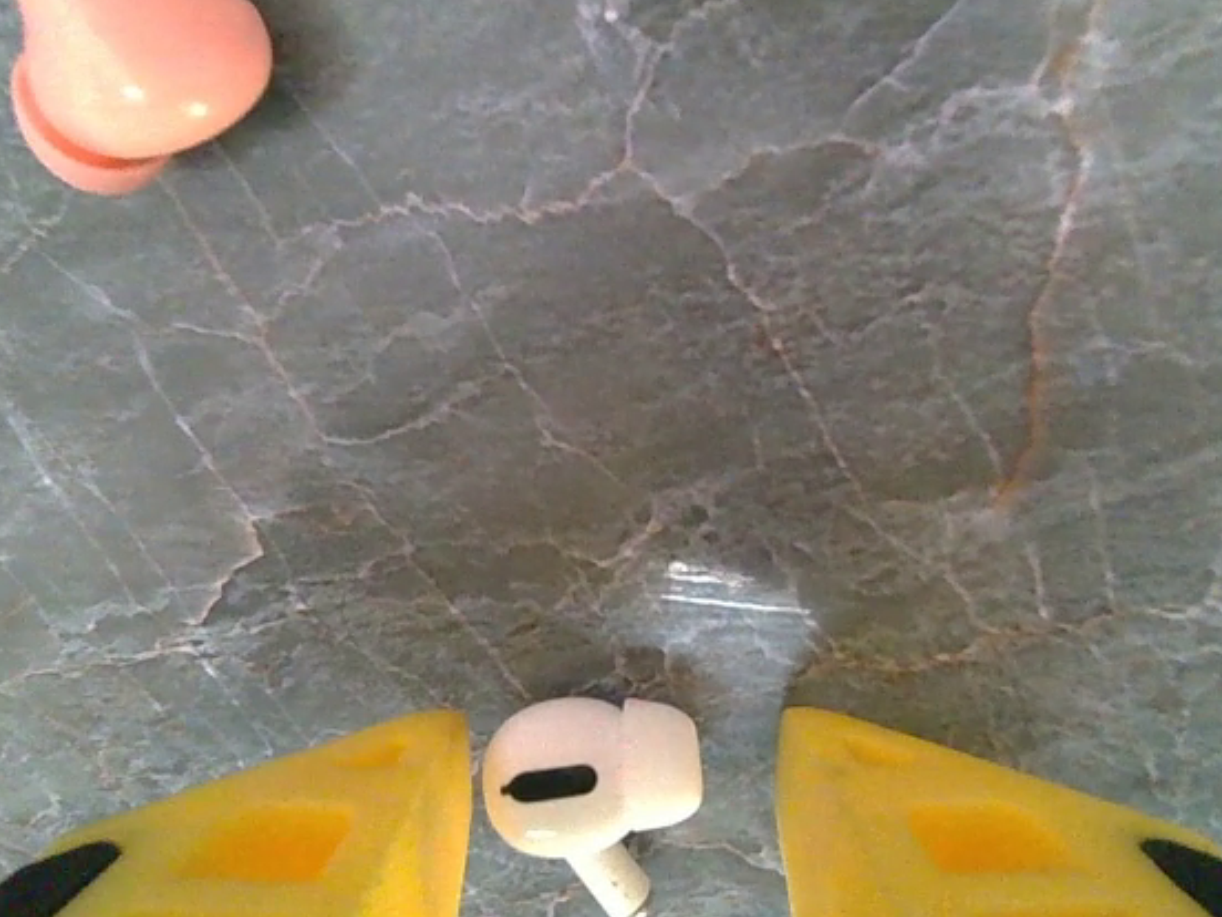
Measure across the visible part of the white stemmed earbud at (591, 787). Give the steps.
Real size ≈ 2.0 cm
Edges: (492, 738), (666, 825)
Size in pixels = √((666 − 492)² + (825 − 738)²) = 195 px
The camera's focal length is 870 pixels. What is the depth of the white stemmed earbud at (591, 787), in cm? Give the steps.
Depth = focal length × real size / size in pixels = 870 × 2.0 / 195 = 8.9 cm
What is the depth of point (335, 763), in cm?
7.7
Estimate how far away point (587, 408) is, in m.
0.08
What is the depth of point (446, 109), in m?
0.07
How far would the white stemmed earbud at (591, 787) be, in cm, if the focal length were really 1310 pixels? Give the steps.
Depth = focal length × real size / size in pixels = 1310 × 2.0 / 195 = 13.4 cm
